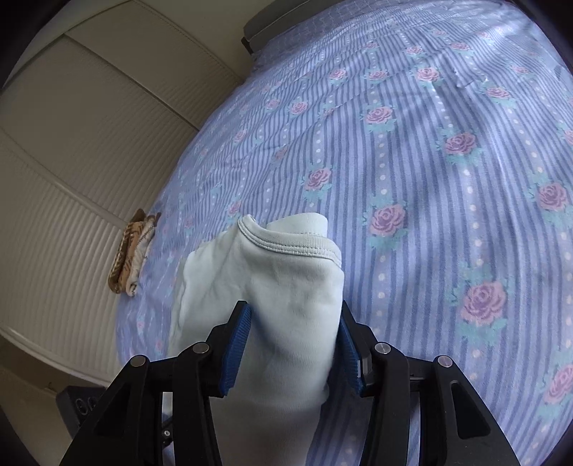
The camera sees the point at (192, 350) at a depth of 0.073 m.
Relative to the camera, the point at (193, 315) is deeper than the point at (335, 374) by 0.055 m.
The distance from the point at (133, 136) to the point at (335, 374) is 1.605 m.
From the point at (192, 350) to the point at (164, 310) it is 0.222 m.
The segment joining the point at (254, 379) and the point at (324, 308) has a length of 0.054 m.
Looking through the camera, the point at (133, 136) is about 1.033 m away.
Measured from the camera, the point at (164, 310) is 0.248 m away.
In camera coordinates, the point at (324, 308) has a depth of 0.092 m.
